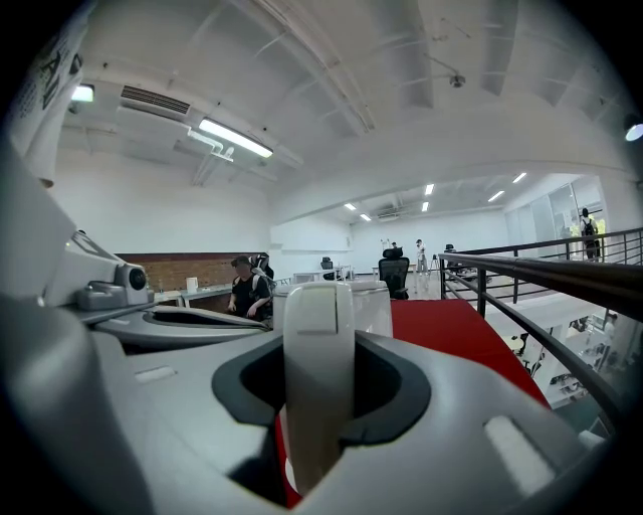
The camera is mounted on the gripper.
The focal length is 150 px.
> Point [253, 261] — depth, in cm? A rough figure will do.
Approx. 207 centimeters
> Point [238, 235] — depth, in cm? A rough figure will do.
Approx. 286 centimeters
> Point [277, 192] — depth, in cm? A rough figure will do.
Approx. 329 centimeters
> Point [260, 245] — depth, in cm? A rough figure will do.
Approx. 329 centimeters
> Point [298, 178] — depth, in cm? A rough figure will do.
Approx. 295 centimeters
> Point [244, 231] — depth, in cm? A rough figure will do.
Approx. 298 centimeters
